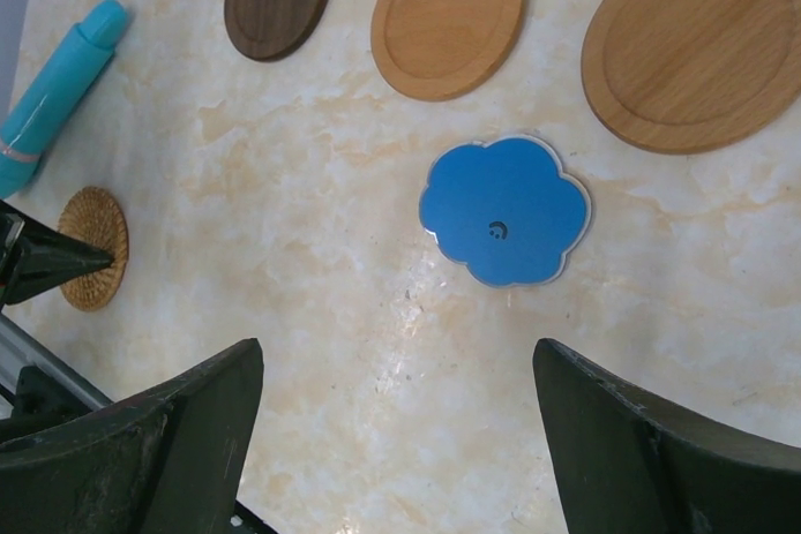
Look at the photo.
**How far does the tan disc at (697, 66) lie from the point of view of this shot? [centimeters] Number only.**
20.6

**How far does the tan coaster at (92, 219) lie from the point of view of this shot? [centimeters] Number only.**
42.2

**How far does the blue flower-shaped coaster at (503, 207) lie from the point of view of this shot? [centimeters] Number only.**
25.0

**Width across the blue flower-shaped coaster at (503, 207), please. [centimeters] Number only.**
8.5

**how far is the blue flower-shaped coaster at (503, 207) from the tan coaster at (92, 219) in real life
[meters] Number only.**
0.362

